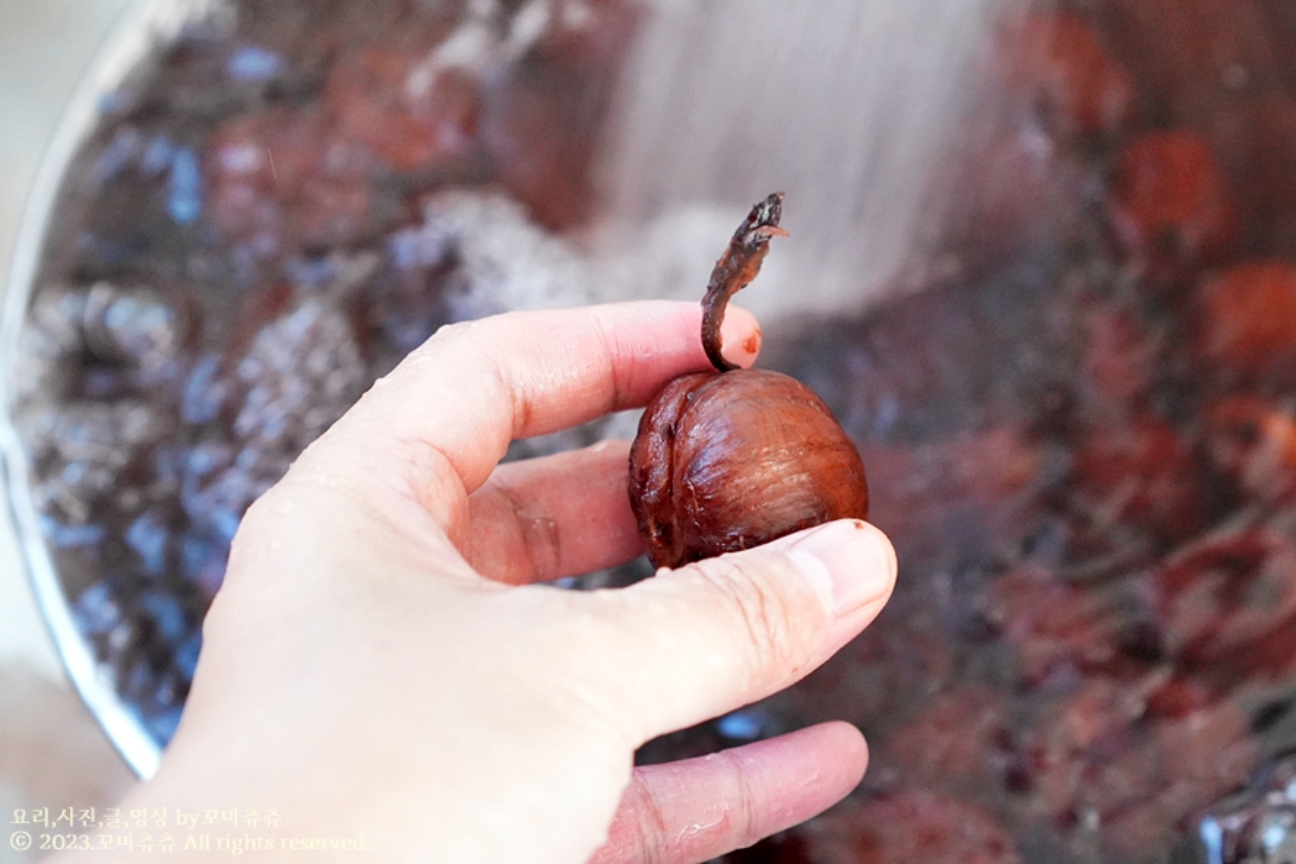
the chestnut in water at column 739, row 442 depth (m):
0.154
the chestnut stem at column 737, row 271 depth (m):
0.157
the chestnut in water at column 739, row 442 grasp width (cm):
3.2
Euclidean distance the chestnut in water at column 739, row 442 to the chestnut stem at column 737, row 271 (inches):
1.0
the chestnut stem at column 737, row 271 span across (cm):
0.6
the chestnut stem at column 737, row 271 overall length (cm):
2.6
